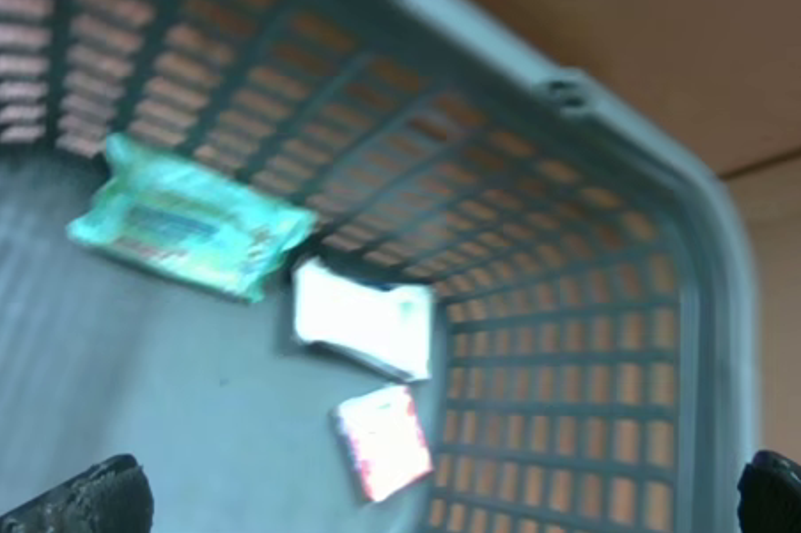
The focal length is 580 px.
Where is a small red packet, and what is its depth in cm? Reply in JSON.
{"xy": [378, 420], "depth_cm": 42.9}
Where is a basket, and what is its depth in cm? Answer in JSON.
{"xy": [314, 75], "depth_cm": 26.2}
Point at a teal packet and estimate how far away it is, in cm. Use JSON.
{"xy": [172, 218], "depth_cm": 34.5}
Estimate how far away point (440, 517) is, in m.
0.441
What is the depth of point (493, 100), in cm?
26.3
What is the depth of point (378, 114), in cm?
28.3
